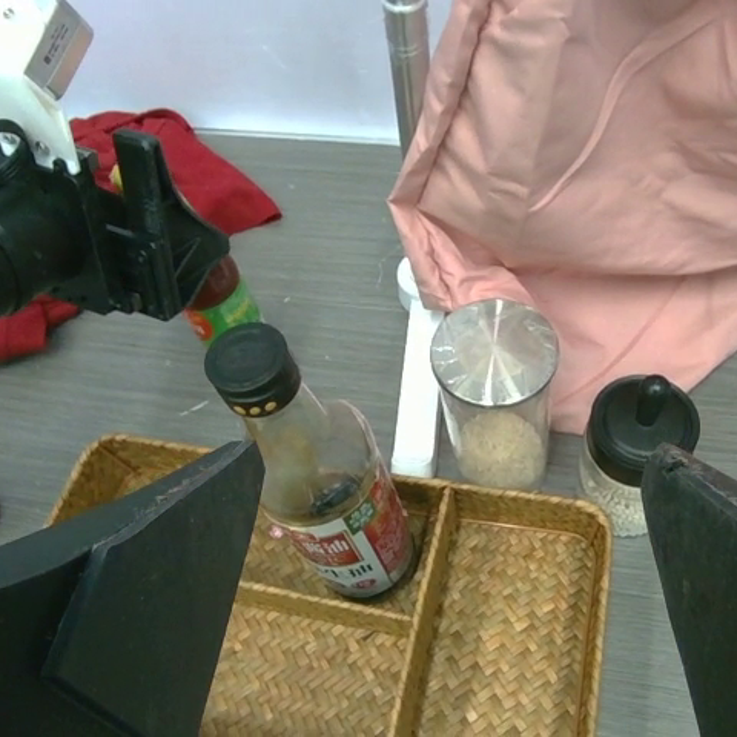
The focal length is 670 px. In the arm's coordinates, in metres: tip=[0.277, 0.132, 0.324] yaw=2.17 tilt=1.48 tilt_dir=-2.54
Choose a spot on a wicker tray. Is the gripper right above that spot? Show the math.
Wicker tray: at (469, 656)
Going straight down, the gripper lands at: (498, 694)
Gap right in the picture ≈ -0.017 m
Gap up in the picture ≈ 0.023 m
Picture right, in the arm's axes = (cos(yaw), sin(yaw)) = (cos(2.17), sin(2.17)) = (-0.564, 0.826)
Picture up, in the arm's axes = (-sin(yaw), cos(yaw)) = (-0.826, -0.564)
Move = gap right × picture right + gap up × picture up = -0.017 × (-0.564, 0.826) + 0.023 × (-0.826, -0.564) = (-0.009, -0.027) m
New position = tip + move = (0.277, 0.132) + (-0.009, -0.027) = (0.268, 0.105) m
Distance to move = √((-0.009)² + (-0.027)²) = 0.028 m
Lined up (within 0.02 m)? 0.028 ≥ 0.02, so no
